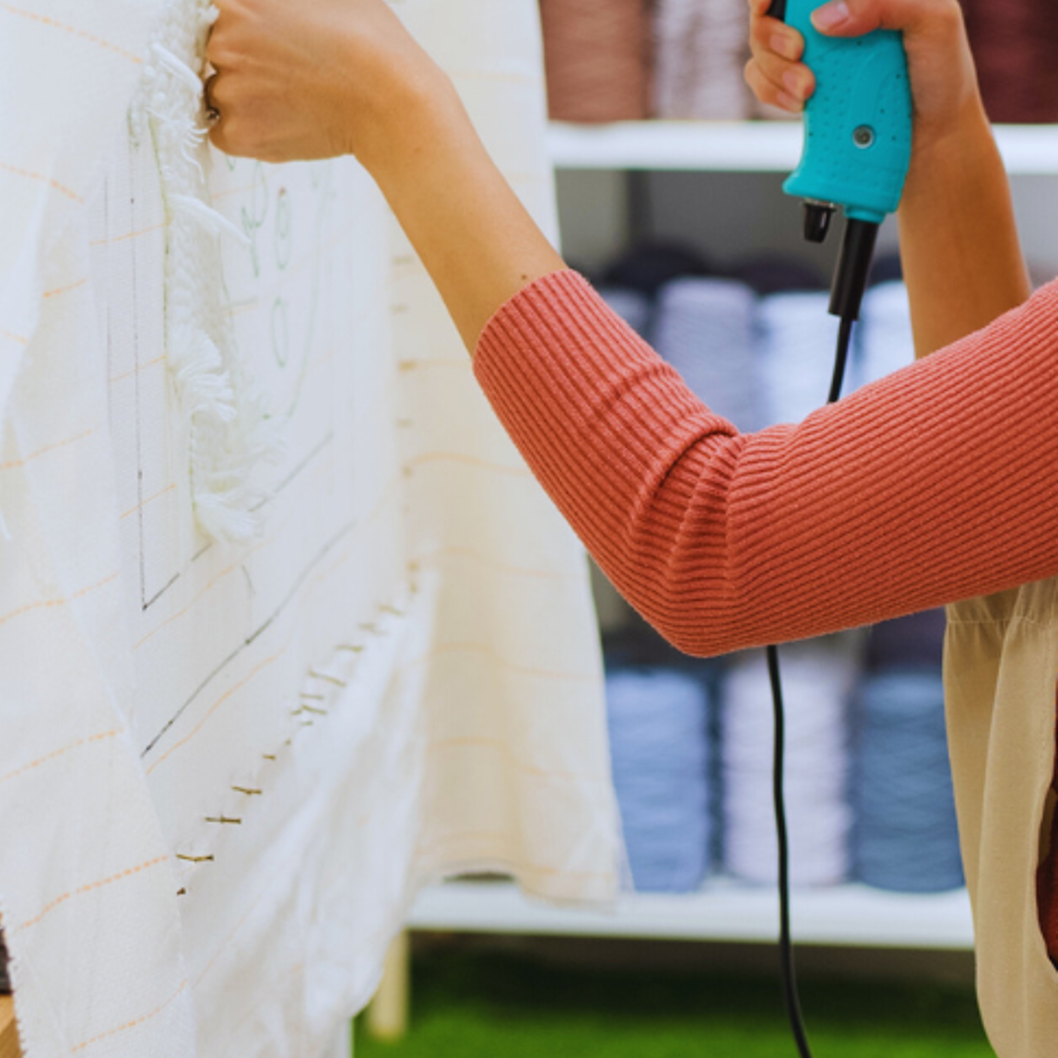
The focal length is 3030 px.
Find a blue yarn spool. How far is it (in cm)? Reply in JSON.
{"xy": [663, 772], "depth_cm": 238.1}
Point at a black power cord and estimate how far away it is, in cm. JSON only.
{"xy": [788, 951], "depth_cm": 159.9}
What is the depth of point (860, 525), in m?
1.37
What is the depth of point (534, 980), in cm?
261.8
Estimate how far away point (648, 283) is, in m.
2.45
